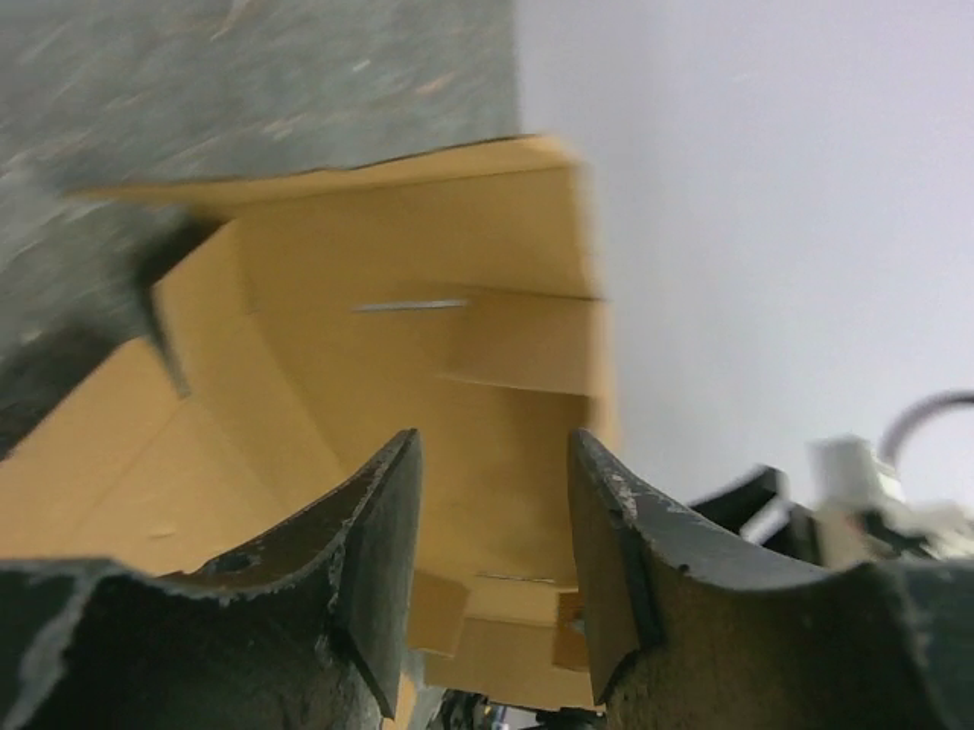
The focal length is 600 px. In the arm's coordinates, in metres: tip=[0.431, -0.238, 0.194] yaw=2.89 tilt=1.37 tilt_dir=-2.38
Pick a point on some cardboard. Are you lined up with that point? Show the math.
Cardboard: pixel (359, 304)
Where the gripper would land if lowered vertically: (49, 437)
Gap right in the image ≈ 0.091 m
Gap up in the image ≈ 0.060 m
Image right, in the arm's axes = (cos(yaw), sin(yaw)) = (cos(2.89), sin(2.89)) = (-0.969, 0.249)
Image up, in the arm's axes = (-sin(yaw), cos(yaw)) = (-0.249, -0.969)
Move = gap right × image right + gap up × image up = 0.091 × (-0.969, 0.249) + 0.060 × (-0.249, -0.969) = (-0.103, -0.035) m
Target = tip + move = (0.431, -0.238) + (-0.103, -0.035) = (0.328, -0.273) m
Distance to move = √((-0.103)² + (-0.035)²) = 0.109 m
Lined up (within 0.02 m)? 0.109 ≥ 0.02, so no
